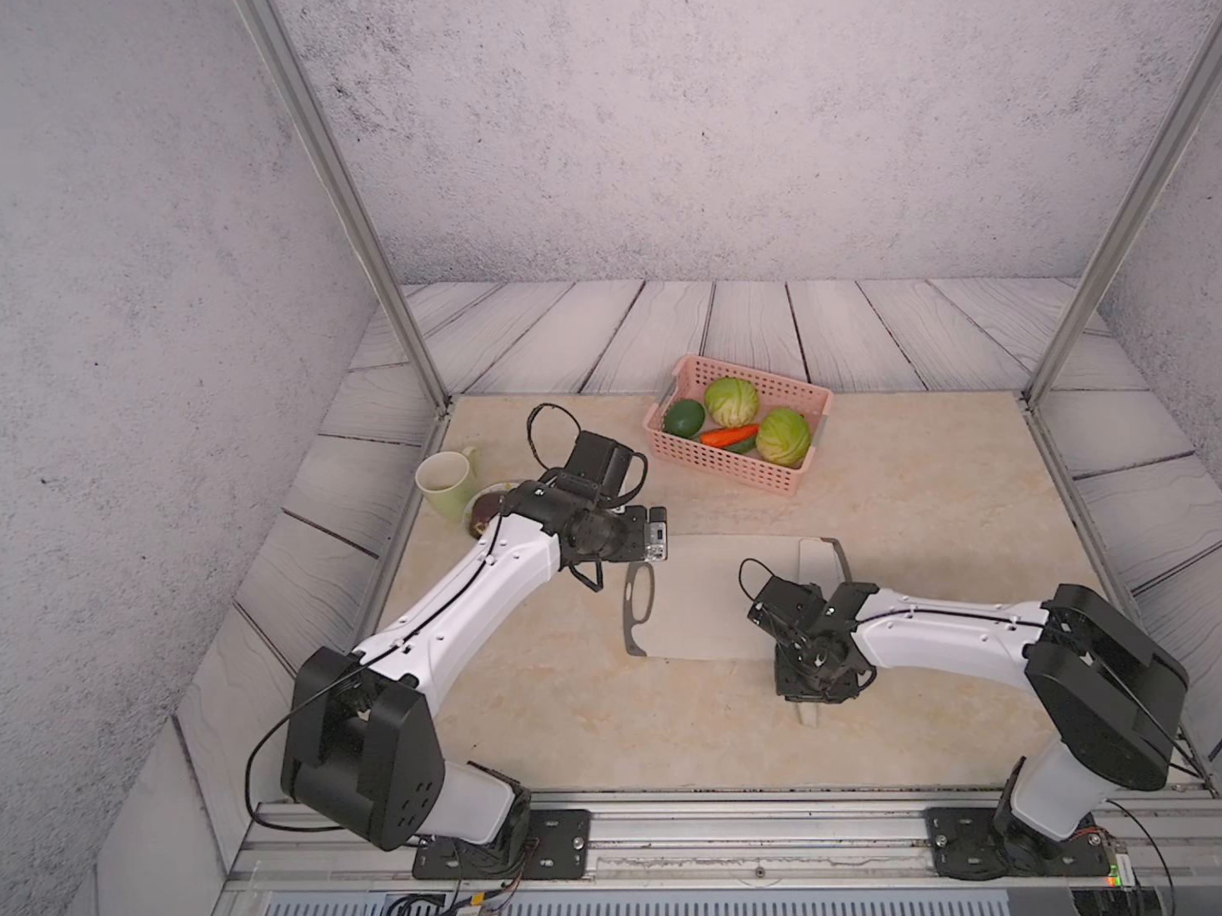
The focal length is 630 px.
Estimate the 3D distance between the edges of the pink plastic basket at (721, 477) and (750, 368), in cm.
23.0
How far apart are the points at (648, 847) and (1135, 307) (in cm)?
105.3
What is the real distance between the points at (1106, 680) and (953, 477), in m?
0.645
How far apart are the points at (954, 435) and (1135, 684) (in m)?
0.745
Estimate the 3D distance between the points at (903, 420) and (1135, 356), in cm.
37.7
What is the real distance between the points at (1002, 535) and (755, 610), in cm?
53.1
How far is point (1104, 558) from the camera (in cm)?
105.4
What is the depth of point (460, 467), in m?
0.997
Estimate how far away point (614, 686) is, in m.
0.880
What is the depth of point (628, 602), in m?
0.954
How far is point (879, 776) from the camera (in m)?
0.804
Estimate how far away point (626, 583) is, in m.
0.971
